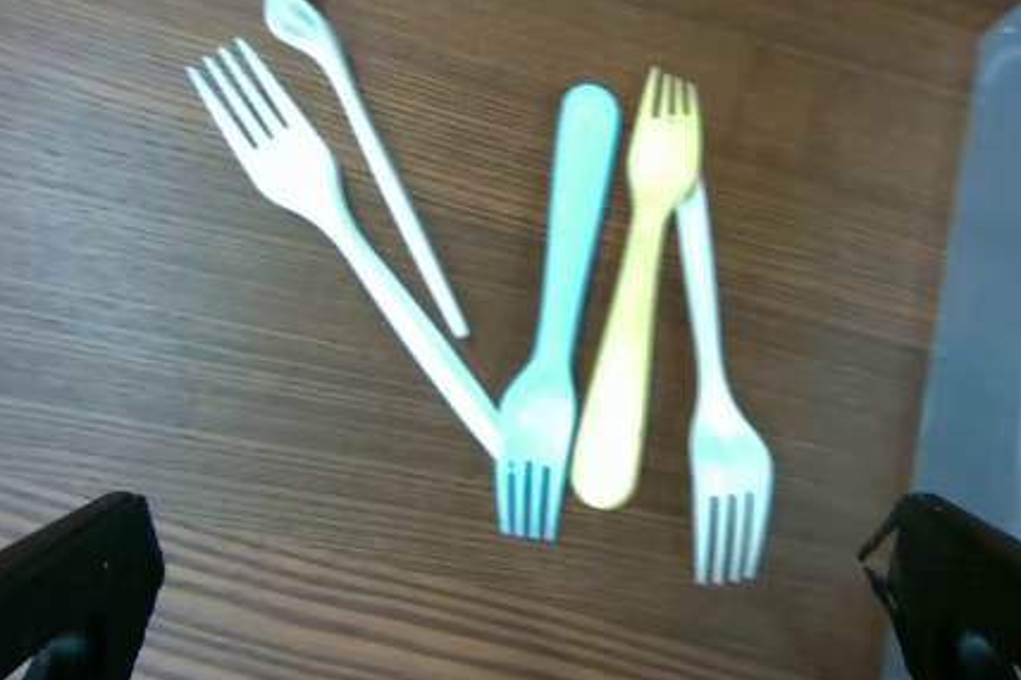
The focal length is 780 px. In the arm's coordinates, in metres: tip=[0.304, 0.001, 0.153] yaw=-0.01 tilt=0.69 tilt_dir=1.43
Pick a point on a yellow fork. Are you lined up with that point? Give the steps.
Yellow fork: pixel (666, 132)
Where the gripper would land if lowered vertically: (470, 471)
Offset right in the picture ≈ 0.069 m
Offset up in the picture ≈ 0.120 m
Picture right, in the arm's axes = (cos(yaw), sin(yaw)) = (cos(-0.01), sin(-0.01)) = (1.000, -0.010)
Picture up, in the arm's axes = (-sin(yaw), cos(yaw)) = (0.010, 1.000)
Move = offset right × picture right + offset up × picture up = 0.069 × (1.000, -0.010) + 0.120 × (0.010, 1.000) = (0.070, 0.119) m
Target = tip + move = (0.304, 0.001) + (0.070, 0.119) = (0.374, 0.120) m
Distance to move = √(0.070² + 0.119²) = 0.138 m
Lined up (within 0.02 m)? 0.138 ≥ 0.02, so no
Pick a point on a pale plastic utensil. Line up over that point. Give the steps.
Pale plastic utensil: pixel (540, 394)
Where the gripper would land if lowered vertically: (470, 471)
Offset right in the picture ≈ 0.023 m
Offset up in the picture ≈ 0.025 m
Picture right, in the arm's axes = (cos(yaw), sin(yaw)) = (cos(-0.01), sin(-0.01)) = (1.000, -0.010)
Picture up, in the arm's axes = (-sin(yaw), cos(yaw)) = (0.010, 1.000)
Move = offset right × picture right + offset up × picture up = 0.023 × (1.000, -0.010) + 0.025 × (0.010, 1.000) = (0.023, 0.025) m
Target = tip + move = (0.304, 0.001) + (0.023, 0.025) = (0.327, 0.026) m
Distance to move = √(0.023² + 0.025²) = 0.034 m
Lined up before the move (within 0.02 m)? 0.034 ≥ 0.02, so no
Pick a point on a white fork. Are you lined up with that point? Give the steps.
White fork: pixel (731, 456)
Where the gripper would land if lowered vertically: (470, 471)
Offset right in the picture ≈ 0.089 m
Offset up in the picture ≈ 0.005 m
Picture right, in the arm's axes = (cos(yaw), sin(yaw)) = (cos(-0.01), sin(-0.01)) = (1.000, -0.010)
Picture up, in the arm's axes = (-sin(yaw), cos(yaw)) = (0.010, 1.000)
Move = offset right × picture right + offset up × picture up = 0.089 × (1.000, -0.010) + 0.005 × (0.010, 1.000) = (0.089, 0.004) m
Target = tip + move = (0.304, 0.001) + (0.089, 0.004) = (0.393, 0.005) m
Distance to move = √(0.089² + 0.004²) = 0.089 m
Lined up (within 0.02 m)? 0.089 ≥ 0.02, so no
